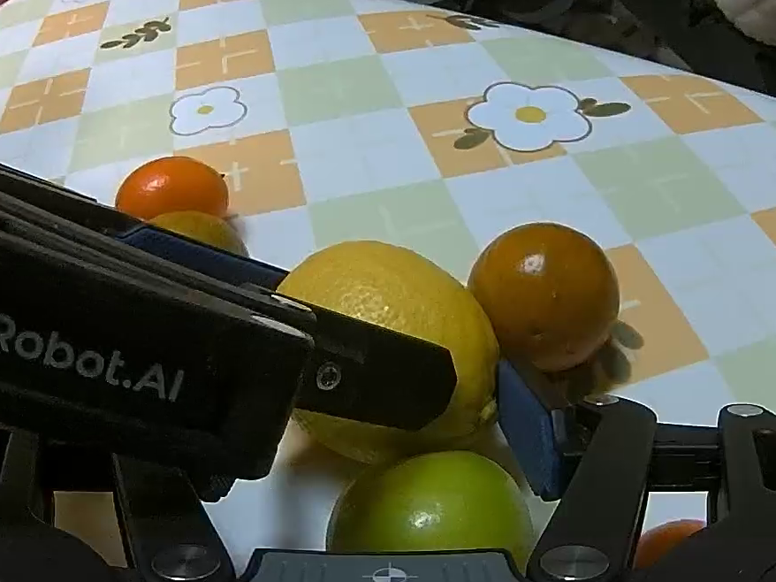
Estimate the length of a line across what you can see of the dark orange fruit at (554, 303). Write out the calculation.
Physical size ≈ 4.2 cm
Edges: (516, 228), (583, 360)
Size in pixels = √((583 - 516)² + (360 - 228)²) = 148 px
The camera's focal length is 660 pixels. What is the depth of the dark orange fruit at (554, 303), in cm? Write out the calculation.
Depth = focal length × physical size / size in pixels = 660 × 4.2 / 148 = 18.7 cm
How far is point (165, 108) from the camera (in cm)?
32.4
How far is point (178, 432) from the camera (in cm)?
7.4
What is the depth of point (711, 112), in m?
0.288
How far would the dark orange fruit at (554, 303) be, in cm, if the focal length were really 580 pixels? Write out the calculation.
Depth = focal length × physical size / size in pixels = 580 × 4.2 / 148 = 16.5 cm
